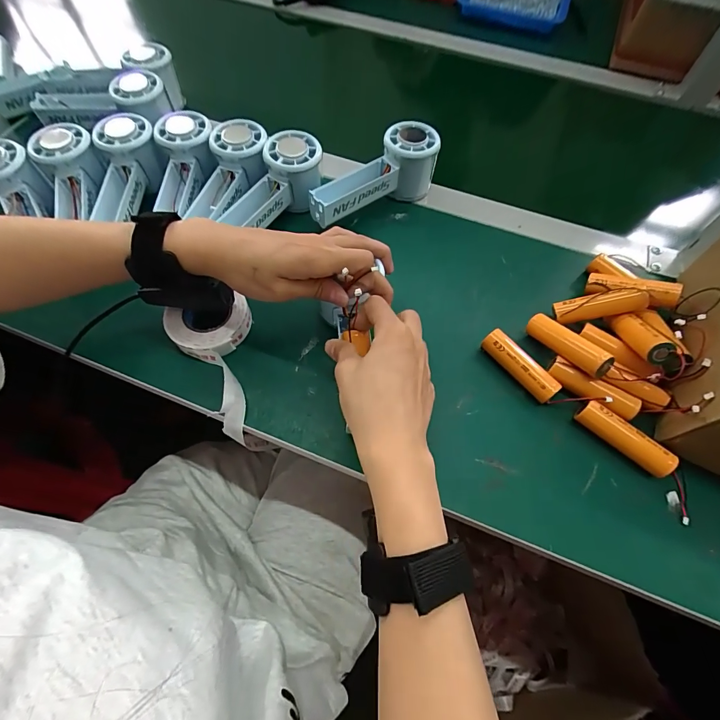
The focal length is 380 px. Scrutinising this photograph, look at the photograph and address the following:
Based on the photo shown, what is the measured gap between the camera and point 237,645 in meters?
0.28

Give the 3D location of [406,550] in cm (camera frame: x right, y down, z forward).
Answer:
(2.4, 9.9, 19.8)

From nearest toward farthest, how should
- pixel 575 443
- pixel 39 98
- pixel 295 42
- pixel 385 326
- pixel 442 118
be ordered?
pixel 385 326 → pixel 575 443 → pixel 39 98 → pixel 295 42 → pixel 442 118

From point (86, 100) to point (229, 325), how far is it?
0.34 m

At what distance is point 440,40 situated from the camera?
617 millimetres

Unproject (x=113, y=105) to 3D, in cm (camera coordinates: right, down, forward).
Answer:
(-26.8, -27.6, 41.5)

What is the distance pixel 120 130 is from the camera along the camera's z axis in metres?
0.39

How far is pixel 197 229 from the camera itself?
276 mm

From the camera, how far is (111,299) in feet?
1.07

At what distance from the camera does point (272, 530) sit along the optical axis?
1.433 ft

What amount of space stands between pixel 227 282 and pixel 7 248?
143mm

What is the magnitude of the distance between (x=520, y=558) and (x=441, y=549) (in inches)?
26.27

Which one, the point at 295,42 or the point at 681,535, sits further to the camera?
the point at 295,42

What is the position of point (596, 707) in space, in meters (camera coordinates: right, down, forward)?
(0.358, 0.525, 0.578)

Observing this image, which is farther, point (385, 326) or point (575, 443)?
point (575, 443)

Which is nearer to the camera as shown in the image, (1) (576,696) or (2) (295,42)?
(1) (576,696)

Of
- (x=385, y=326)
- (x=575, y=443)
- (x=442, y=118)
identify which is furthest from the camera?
(x=442, y=118)

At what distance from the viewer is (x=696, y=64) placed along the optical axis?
0.52 meters

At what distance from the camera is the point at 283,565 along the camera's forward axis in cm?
41.1

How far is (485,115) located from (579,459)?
0.78 meters

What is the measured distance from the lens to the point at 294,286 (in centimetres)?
27.1

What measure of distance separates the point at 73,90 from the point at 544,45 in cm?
68.8

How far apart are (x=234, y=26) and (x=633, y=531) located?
98.5 cm
